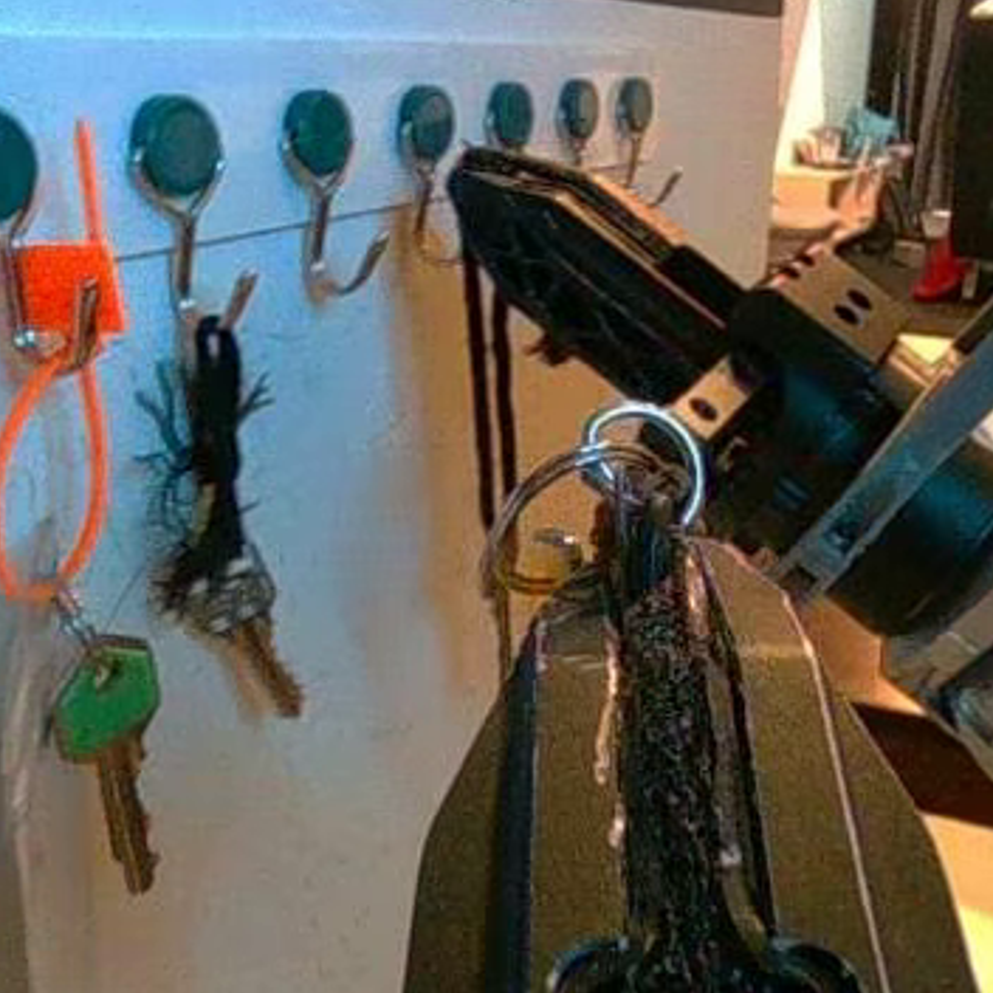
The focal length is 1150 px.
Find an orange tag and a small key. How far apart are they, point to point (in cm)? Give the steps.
Orange tag: pixel (52, 269), depth ≈ 18.7 cm
Small key: pixel (108, 701), depth ≈ 19.4 cm
Difference across the image ≈ 7.2 cm
Depth difference = 19.4 − 18.7 = 0.7 cm
Straight-line distance = √(difference across the image² + depth difference²) = √(7.2² + 0.7²) = 7.2 cm
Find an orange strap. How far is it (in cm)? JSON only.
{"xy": [15, 588], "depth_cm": 19.2}
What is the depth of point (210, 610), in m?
0.23
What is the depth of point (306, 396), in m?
0.26
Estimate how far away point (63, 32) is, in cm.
19.3
